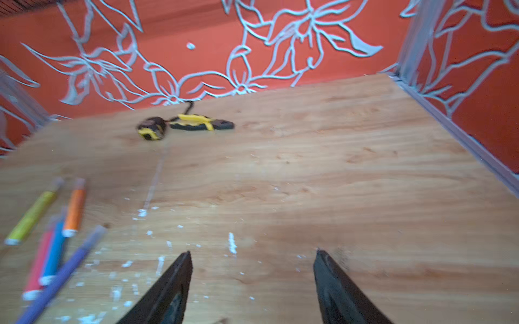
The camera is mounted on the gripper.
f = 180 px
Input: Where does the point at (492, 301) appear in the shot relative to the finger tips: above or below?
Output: The point at (492, 301) appears below the finger tips in the shot.
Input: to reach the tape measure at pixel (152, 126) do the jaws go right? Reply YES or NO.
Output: NO.
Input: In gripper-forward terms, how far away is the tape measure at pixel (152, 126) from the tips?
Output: Along the tool axis, the tape measure at pixel (152, 126) sits beyond the tool tip by 0.37 metres.
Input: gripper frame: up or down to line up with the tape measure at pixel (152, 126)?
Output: To aim directly at the tape measure at pixel (152, 126), the end effector must shift, in its own frame, down.
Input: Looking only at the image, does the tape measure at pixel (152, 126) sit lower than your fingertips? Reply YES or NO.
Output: NO.
